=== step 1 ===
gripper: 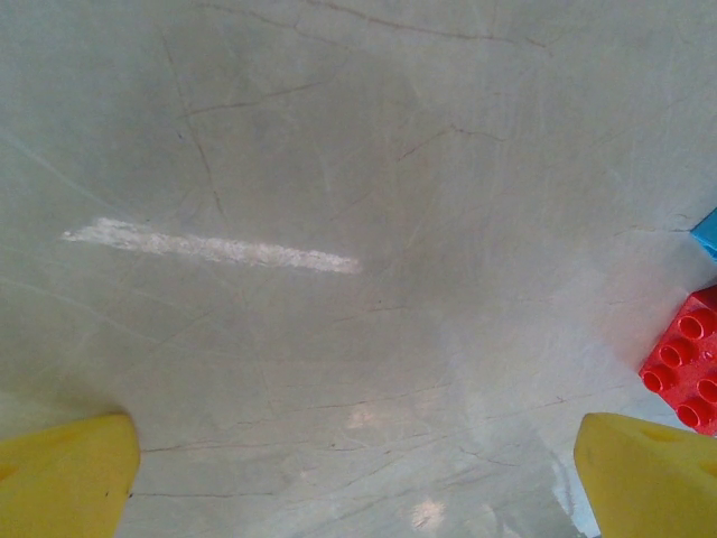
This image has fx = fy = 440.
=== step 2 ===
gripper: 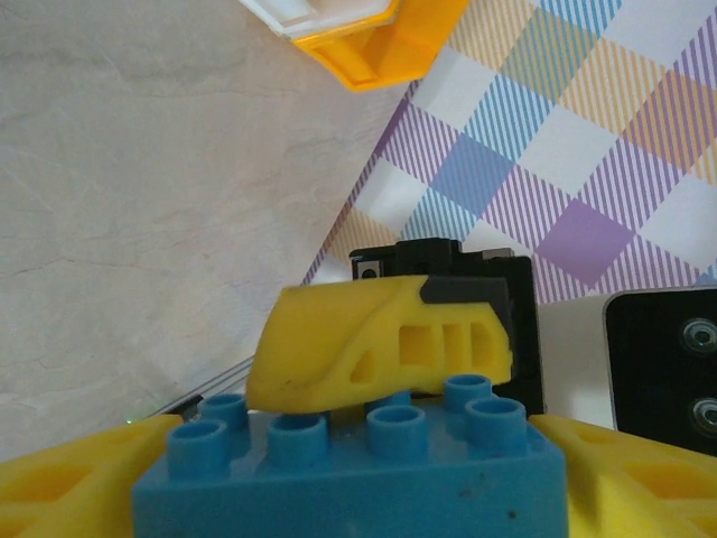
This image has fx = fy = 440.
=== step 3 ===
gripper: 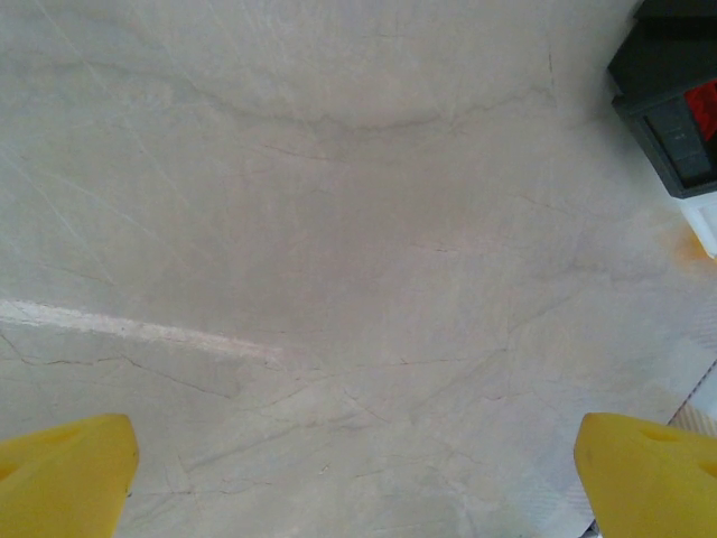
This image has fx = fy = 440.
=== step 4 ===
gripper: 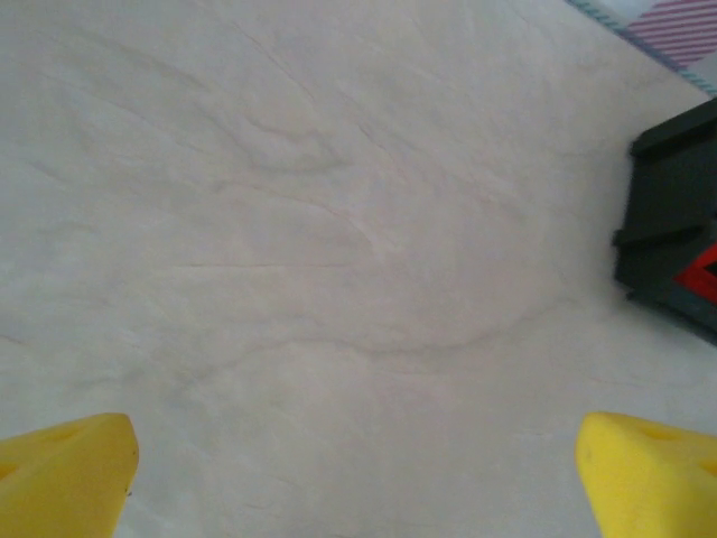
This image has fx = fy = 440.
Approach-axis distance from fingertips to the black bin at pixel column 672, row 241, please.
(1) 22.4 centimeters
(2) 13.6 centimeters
1
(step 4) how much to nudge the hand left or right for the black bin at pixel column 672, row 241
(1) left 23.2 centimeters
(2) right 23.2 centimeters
2
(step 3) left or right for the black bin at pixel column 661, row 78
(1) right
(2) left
1
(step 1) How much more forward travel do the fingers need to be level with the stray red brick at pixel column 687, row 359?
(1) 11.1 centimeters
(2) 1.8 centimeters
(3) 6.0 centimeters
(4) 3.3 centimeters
3
